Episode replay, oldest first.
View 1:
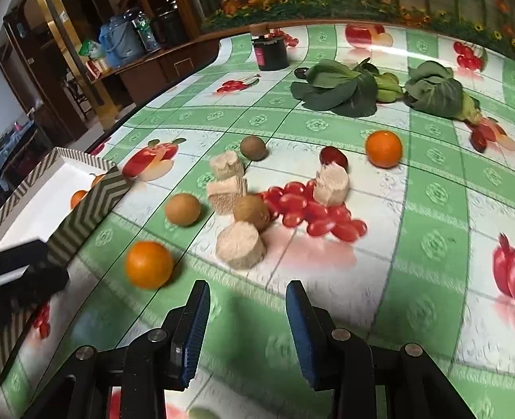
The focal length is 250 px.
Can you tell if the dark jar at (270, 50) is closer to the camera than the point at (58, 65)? Yep
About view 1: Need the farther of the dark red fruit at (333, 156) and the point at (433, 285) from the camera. dark red fruit at (333, 156)
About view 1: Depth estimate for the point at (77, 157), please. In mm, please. 282
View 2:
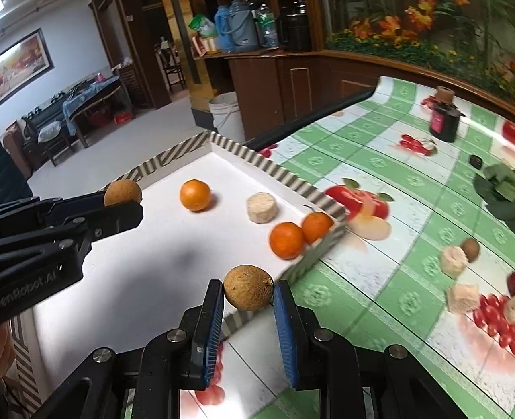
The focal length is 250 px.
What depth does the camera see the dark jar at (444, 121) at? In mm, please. 320
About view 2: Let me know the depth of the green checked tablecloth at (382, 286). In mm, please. 187
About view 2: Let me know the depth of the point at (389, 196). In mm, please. 262
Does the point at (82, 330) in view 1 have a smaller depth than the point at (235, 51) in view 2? Yep
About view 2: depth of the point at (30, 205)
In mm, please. 119
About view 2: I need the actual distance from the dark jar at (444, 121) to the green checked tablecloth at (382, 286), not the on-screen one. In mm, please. 336
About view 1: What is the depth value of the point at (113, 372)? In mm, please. 55
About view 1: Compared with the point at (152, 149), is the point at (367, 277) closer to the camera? Yep
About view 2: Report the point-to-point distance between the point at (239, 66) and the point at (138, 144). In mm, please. 1561
